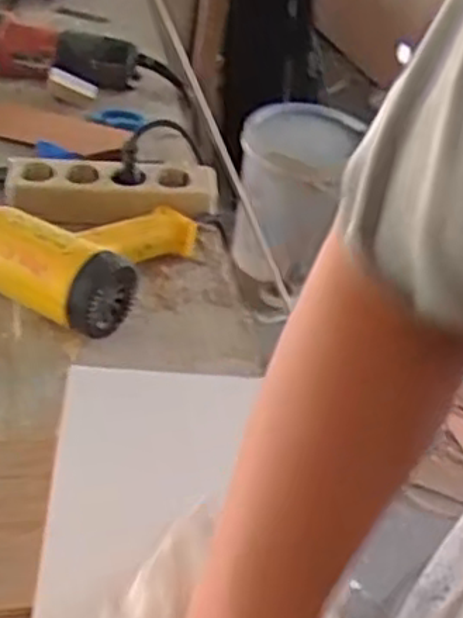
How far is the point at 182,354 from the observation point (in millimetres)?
678

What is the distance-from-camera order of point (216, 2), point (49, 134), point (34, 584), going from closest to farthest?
point (34, 584) < point (49, 134) < point (216, 2)

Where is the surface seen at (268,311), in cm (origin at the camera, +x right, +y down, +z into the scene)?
(8.8, 0.9, 207.4)

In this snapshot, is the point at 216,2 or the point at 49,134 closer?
the point at 49,134

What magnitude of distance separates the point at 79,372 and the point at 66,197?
258 mm

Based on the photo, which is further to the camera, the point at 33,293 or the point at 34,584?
the point at 33,293

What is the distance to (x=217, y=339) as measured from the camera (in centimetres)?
70.2

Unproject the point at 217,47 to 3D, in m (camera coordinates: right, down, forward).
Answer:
(-0.037, -0.600, 1.951)

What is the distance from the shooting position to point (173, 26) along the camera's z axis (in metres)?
1.603

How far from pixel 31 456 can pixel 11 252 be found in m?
0.192

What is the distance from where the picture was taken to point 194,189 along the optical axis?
80.3 centimetres

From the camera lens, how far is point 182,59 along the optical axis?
5.645 ft

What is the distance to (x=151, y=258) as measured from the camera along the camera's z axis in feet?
2.469

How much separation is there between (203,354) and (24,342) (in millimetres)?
149

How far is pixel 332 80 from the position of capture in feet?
9.405

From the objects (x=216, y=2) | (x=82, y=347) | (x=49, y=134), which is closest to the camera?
(x=82, y=347)

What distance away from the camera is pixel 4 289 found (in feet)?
2.244

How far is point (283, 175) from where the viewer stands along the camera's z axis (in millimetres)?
1858

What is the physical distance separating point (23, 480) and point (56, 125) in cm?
53.0

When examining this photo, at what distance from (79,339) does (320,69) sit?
7.532 feet

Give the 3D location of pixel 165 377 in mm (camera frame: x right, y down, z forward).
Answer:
(-48, 50, 592)

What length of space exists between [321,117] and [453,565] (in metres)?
1.772

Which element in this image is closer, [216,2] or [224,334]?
[224,334]
